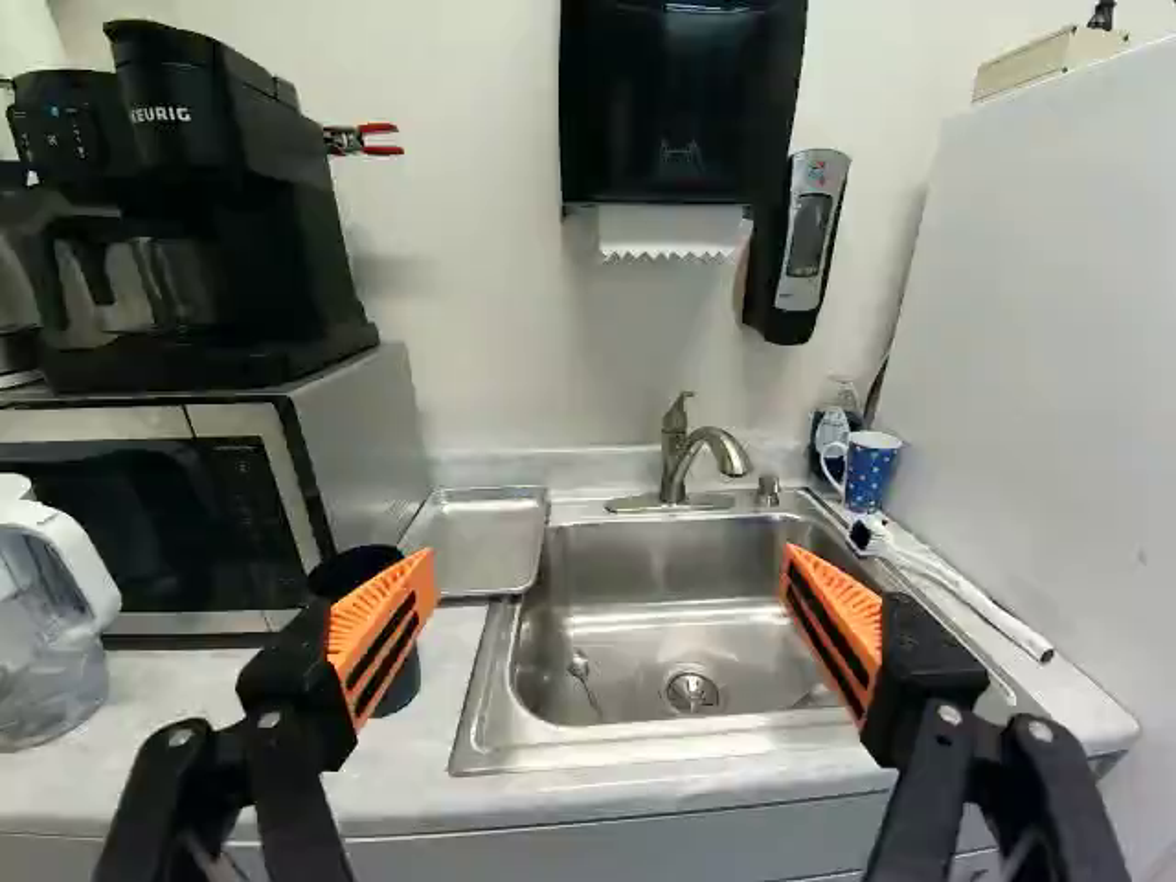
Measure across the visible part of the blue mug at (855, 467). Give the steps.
True size ≈ 14.4 cm
Edges: (847, 504), (865, 431)
Size in the image = √((865 - 847)² + (504 - 431)²) = 75 px
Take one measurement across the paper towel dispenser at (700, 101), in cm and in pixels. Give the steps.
True size ≈ 28.6 cm
Edges: (561, 101), (794, 101)
Size in the image = 794 - 561 = 233 px
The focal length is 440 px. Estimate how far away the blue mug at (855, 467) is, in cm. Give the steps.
Depth = focal length · true size / size in the image = 440 · 14.4 / 75 = 84.5 cm
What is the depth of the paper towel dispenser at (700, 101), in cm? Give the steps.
Depth = focal length · true size / size in the image = 440 · 28.6 / 233 = 54.0 cm
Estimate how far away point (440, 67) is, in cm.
66.3
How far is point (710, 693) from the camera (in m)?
0.736
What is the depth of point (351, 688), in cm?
12.4
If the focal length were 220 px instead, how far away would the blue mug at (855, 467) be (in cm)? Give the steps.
Depth = focal length · true size / size in the image = 220 · 14.4 / 75 = 42.2 cm
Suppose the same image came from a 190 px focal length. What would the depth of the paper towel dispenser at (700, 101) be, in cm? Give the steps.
Depth = focal length · true size / size in the image = 190 · 28.6 / 233 = 23.3 cm
